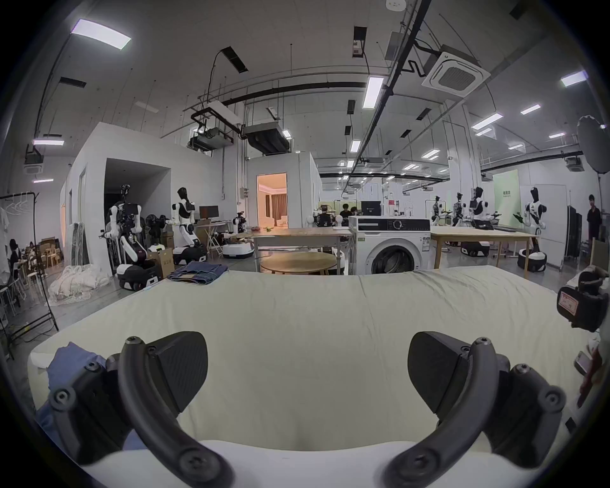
What depth does the camera see the spot at (373, 101) at (m)? Return JSON. Answer: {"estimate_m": 3.03}
Estimate the camera's range to the spot at (221, 176). (Unit: m) Return JSON. Answer: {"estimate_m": 5.55}
Give an estimate of the distance between the spot at (221, 176) and the spot at (435, 307). (Unit: m) Return JSON. Answer: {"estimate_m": 6.59}
How far away from the viewer does the spot at (193, 232) sit (m)? Return JSON. Answer: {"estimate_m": 3.24}
For this image, determine the depth of the spot at (201, 193). (Unit: m) Return JSON. Answer: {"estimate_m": 4.92}
